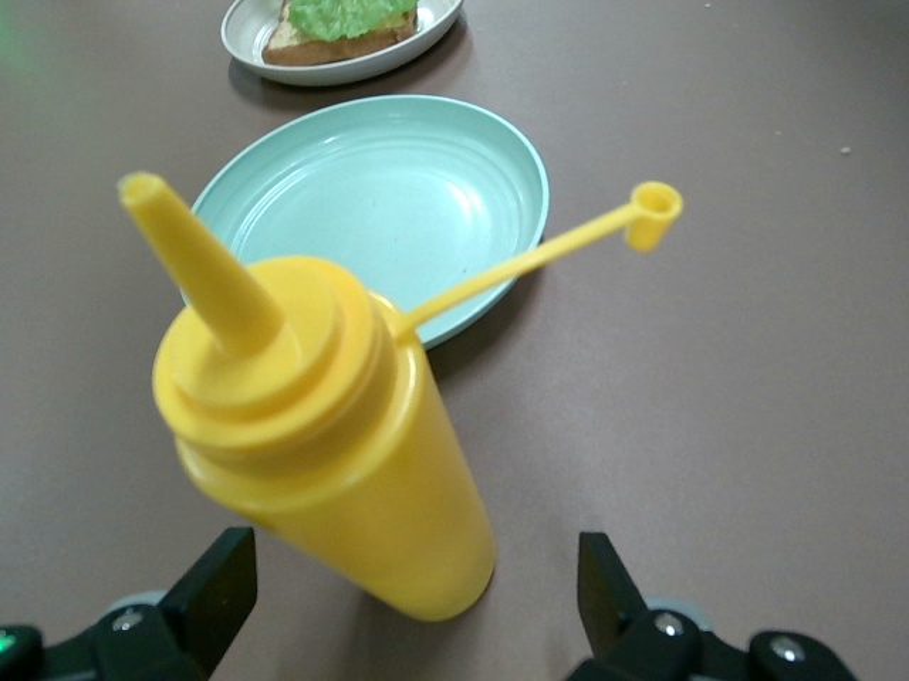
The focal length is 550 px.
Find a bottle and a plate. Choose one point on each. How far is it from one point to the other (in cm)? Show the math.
Bottle: at (304, 414), depth ≈ 7.9 cm
Plate: at (415, 190), depth ≈ 32.2 cm
Difference across the image ≈ 10.0 cm
Depth difference = 32.2 - 7.9 = 24.3 cm
Total distance = sqrt(difference across the image^2 + depth difference^2) = sqrt(10.0^2 + 24.3^2) = 26.3 cm
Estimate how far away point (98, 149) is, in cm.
40.5
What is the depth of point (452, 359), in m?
0.26
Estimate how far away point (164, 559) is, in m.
0.23
